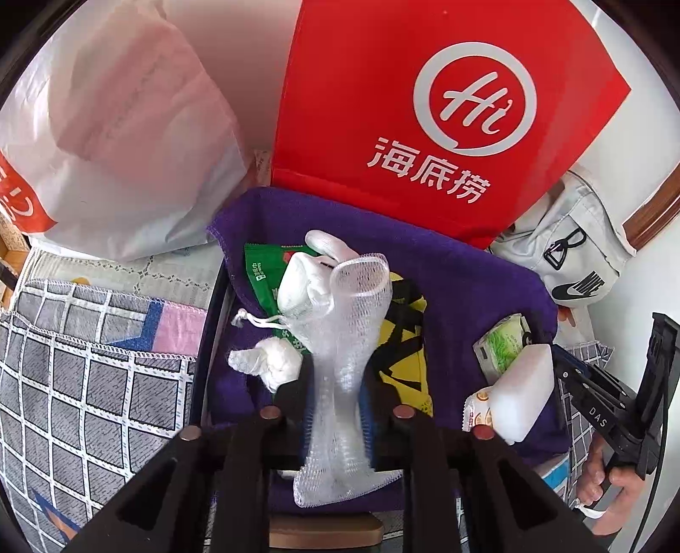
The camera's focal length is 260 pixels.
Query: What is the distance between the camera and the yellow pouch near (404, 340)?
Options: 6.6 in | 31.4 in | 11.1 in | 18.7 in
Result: 6.6 in
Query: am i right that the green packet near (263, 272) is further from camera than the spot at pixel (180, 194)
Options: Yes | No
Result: Yes
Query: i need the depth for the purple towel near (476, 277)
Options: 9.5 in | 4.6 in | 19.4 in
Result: 9.5 in
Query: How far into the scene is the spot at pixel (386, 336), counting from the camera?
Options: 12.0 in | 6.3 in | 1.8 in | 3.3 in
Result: 6.3 in
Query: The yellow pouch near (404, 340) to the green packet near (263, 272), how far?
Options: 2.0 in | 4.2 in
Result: 4.2 in
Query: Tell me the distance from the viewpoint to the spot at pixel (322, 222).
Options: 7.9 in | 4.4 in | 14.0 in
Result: 7.9 in
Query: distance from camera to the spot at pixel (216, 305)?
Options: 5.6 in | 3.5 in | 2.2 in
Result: 5.6 in
